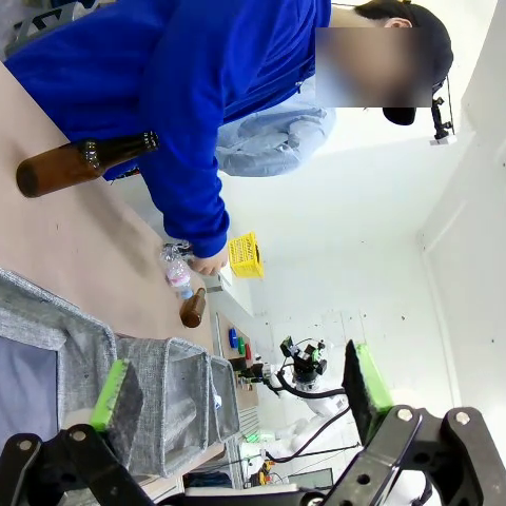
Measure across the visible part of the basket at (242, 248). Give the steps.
Physical size ≈ 27.7 cm
Edges: (241, 237), (249, 278)
Size in the image = √((249 − 241)² + (278 − 237)²) = 42 px
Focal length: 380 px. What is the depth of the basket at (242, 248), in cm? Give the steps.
Distance from the camera = focal length × physical size / size in the image = 380 × 27.7 / 42 = 250.6 cm
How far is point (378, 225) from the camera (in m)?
3.31
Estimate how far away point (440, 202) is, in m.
2.89
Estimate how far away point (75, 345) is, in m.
0.47
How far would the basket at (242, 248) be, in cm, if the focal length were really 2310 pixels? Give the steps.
Distance from the camera = focal length × physical size / size in the image = 2310 × 27.7 / 42 = 1523.5 cm
